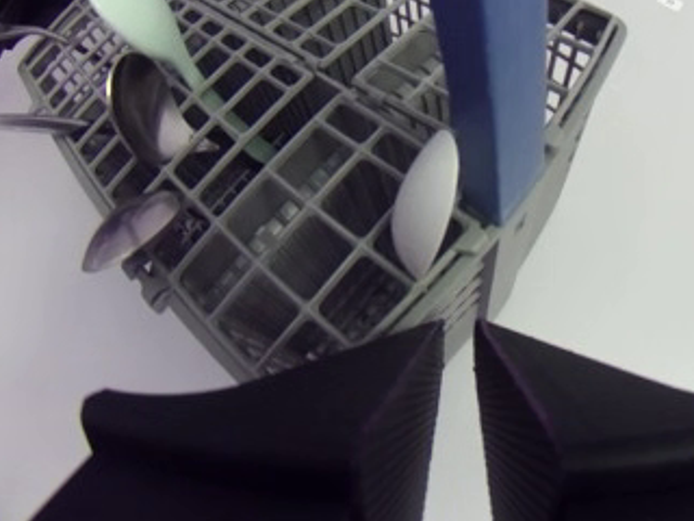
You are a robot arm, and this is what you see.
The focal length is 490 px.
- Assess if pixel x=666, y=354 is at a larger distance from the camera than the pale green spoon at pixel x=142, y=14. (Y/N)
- Y.
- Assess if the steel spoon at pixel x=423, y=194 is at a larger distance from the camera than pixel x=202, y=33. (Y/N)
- N.
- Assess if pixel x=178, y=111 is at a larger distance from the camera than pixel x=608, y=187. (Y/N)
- N.
